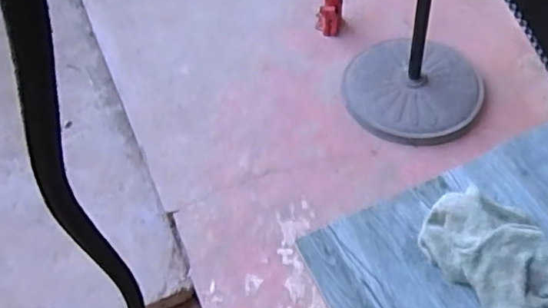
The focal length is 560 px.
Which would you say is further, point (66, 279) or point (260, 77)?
point (260, 77)

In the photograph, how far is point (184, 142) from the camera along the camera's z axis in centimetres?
151.7

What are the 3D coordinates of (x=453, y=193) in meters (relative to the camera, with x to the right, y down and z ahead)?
(0.248, 0.054, 0.783)

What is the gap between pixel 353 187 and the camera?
144.9 centimetres

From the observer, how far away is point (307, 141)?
1.514 meters

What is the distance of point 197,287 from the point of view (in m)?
1.312

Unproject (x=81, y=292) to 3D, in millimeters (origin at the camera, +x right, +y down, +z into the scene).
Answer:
(-450, 324, 1336)

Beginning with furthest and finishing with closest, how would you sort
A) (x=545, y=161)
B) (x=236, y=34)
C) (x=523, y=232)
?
1. (x=236, y=34)
2. (x=545, y=161)
3. (x=523, y=232)

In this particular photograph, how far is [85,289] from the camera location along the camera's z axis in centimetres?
133.4

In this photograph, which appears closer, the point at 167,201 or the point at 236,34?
the point at 167,201

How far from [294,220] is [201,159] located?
29.8 centimetres

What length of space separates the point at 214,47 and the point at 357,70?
44.9 centimetres

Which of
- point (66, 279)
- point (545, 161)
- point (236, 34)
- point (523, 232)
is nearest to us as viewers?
point (523, 232)

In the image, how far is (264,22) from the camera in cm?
178.9

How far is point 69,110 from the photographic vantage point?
1.550 meters

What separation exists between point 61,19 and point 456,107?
126.6cm

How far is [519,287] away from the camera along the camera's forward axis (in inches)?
27.24

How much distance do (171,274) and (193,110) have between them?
466 millimetres

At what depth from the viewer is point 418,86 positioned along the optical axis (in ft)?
5.065

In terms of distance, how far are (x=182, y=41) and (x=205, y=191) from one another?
0.537 metres

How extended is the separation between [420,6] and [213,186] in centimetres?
68.1

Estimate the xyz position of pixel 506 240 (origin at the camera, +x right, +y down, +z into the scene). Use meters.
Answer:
(0.293, 0.109, 0.720)

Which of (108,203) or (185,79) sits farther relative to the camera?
(185,79)
